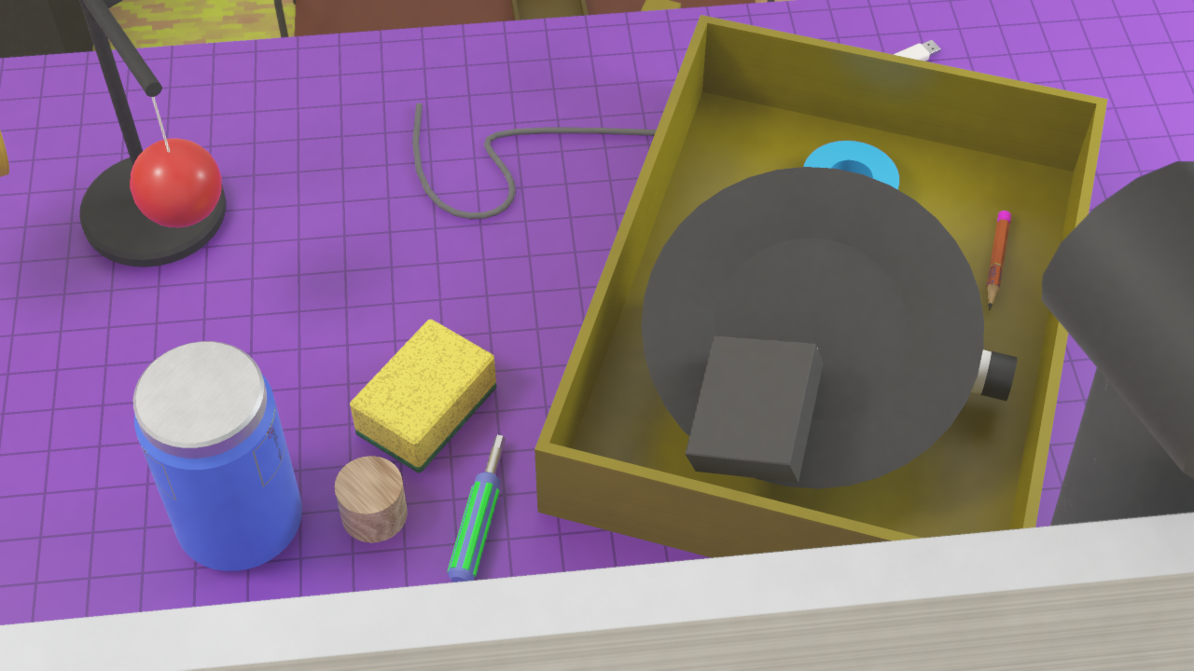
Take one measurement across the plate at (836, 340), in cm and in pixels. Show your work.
Real size ~ 21.6 cm
Edges: (672, 235), (956, 416)
Size in pixels = sqrt((956 - 672)**2 + (416 - 235)**2) = 337 px
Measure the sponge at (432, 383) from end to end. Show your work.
Real size ~ 9.2 cm
Edges: (377, 446), (470, 342)
Size in pixels = sqrt((470 - 377)**2 + (446 - 342)**2) = 140 px
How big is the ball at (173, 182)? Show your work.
Real size ~ 5.5 cm
Edges: (131, 182), (221, 182)
Size in pixels = 221 - 131 = 90 px
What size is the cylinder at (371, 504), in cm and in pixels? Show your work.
Real size ~ 5.4 cm
Edges: (362, 457), (379, 541)
Size in pixels = sqrt((379 - 362)**2 + (541 - 457)**2) = 86 px
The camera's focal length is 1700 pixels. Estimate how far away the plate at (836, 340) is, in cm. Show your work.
Depth = focal length * real size / size in pixels = 1700 * 21.6 / 337 = 109.0 cm
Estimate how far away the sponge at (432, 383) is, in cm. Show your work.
Depth = focal length * real size / size in pixels = 1700 * 9.2 / 140 = 111.7 cm
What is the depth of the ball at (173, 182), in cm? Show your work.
Depth = focal length * real size / size in pixels = 1700 * 5.5 / 90 = 103.9 cm
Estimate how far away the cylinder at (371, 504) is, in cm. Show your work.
Depth = focal length * real size / size in pixels = 1700 * 5.4 / 86 = 106.7 cm
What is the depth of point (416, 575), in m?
1.071
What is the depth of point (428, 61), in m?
1.342
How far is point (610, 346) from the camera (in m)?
1.174
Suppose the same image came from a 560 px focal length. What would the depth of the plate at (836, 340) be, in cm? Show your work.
Depth = focal length * real size / size in pixels = 560 * 21.6 / 337 = 35.9 cm
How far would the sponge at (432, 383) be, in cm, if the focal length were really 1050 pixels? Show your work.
Depth = focal length * real size / size in pixels = 1050 * 9.2 / 140 = 69.0 cm
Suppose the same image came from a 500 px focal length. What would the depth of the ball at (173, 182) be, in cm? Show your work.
Depth = focal length * real size / size in pixels = 500 * 5.5 / 90 = 30.6 cm
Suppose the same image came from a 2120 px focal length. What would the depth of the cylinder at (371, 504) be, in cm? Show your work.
Depth = focal length * real size / size in pixels = 2120 * 5.4 / 86 = 133.1 cm
